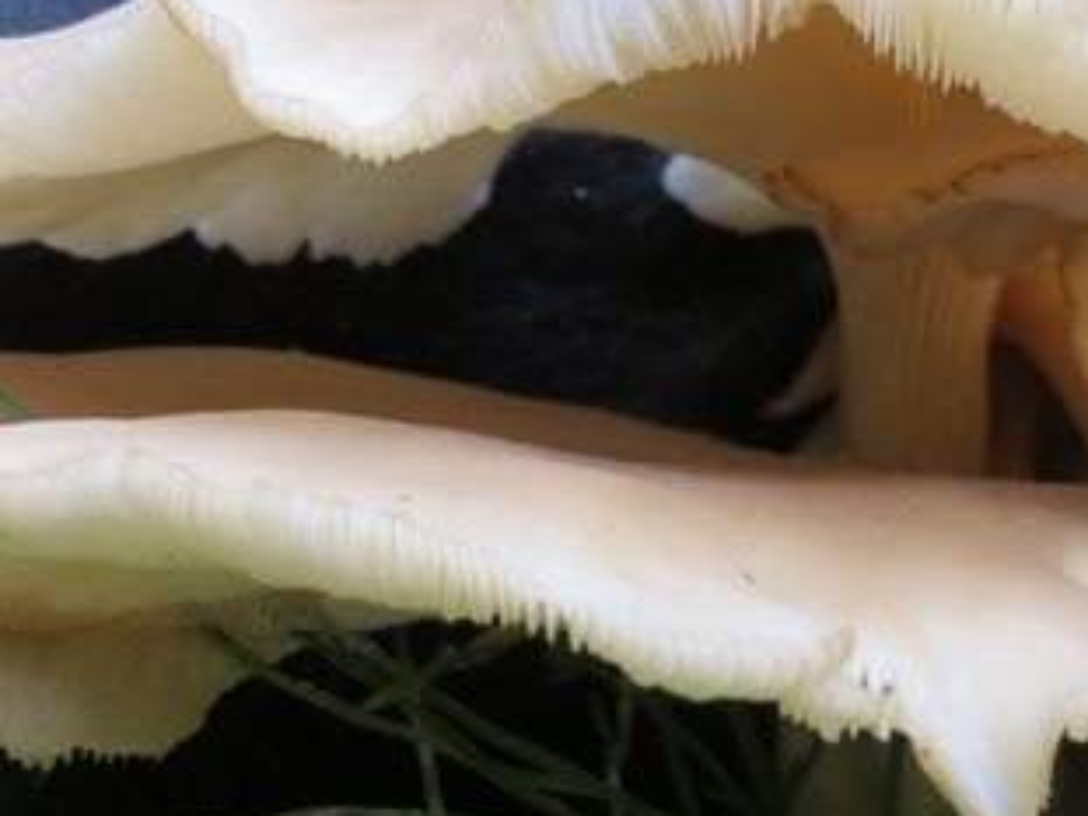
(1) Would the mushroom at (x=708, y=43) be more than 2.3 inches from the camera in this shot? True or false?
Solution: true
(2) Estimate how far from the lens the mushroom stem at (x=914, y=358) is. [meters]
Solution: approximately 0.19 meters
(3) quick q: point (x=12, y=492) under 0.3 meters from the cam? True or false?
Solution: true
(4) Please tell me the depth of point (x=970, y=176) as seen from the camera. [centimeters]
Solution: approximately 16 centimeters
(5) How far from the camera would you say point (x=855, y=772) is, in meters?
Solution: approximately 0.20 meters
